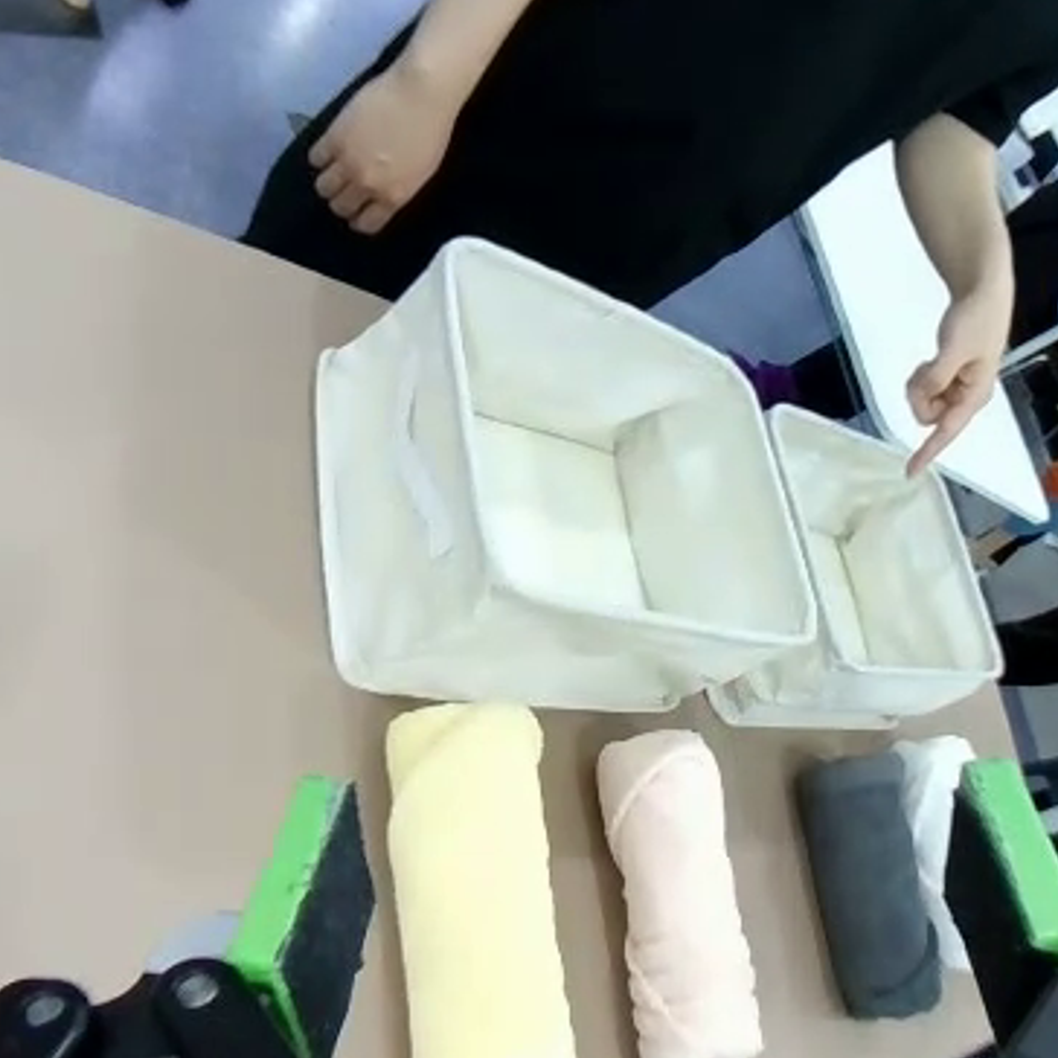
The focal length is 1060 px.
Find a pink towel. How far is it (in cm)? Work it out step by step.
Position in the image: (661, 783)
Opposite edges: (630, 918), (737, 901)
Size in pixels = √((737 - 630)² + (918 - 901)²) = 108 px
True size ≈ 6.3 cm
Distance from the camera = focal length · true size / size in pixels = 1060 · 6.3 / 108 = 61.8 cm
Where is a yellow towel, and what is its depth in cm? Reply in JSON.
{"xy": [466, 841], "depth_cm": 49.0}
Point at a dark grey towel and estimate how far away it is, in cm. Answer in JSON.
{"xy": [882, 937], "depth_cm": 70.8}
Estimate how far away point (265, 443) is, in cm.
57.0
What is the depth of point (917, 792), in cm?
90.2
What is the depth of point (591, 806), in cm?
63.7
